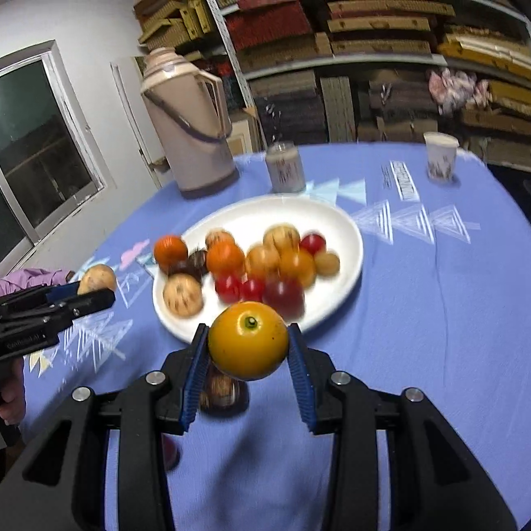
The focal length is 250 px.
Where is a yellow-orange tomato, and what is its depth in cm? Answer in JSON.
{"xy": [248, 345], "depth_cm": 10.1}
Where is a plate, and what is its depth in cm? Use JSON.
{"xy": [345, 282], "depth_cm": 23.0}
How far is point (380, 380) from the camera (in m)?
0.171
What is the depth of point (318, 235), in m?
0.278
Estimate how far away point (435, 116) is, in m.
0.836
